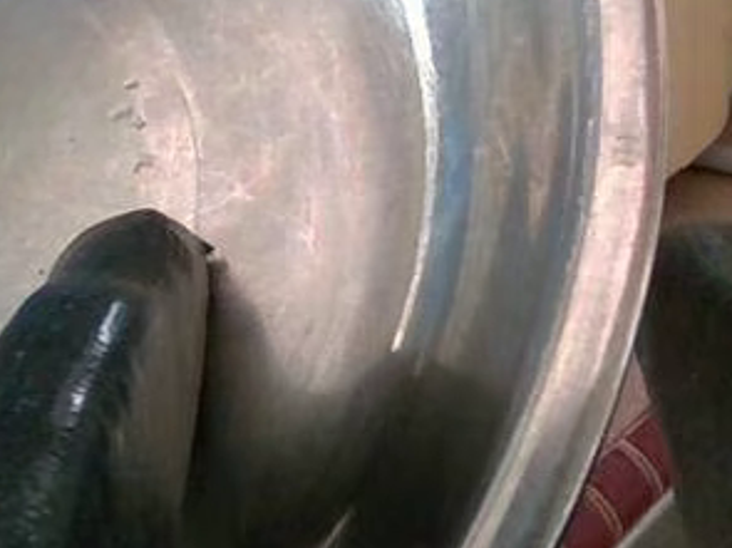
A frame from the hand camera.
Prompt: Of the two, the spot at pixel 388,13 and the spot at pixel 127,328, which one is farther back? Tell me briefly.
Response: The spot at pixel 388,13, I'd say.

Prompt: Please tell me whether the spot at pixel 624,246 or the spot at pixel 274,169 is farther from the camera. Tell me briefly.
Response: The spot at pixel 274,169 lies farther out.

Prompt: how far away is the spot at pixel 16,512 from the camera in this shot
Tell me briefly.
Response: That's 5.9cm.

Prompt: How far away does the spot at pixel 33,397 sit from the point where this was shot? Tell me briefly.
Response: Maybe 6.6cm.

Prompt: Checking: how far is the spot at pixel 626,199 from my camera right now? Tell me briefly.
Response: Depth: 7.1cm.

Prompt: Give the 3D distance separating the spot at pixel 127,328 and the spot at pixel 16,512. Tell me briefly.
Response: My estimate is 1.7cm.

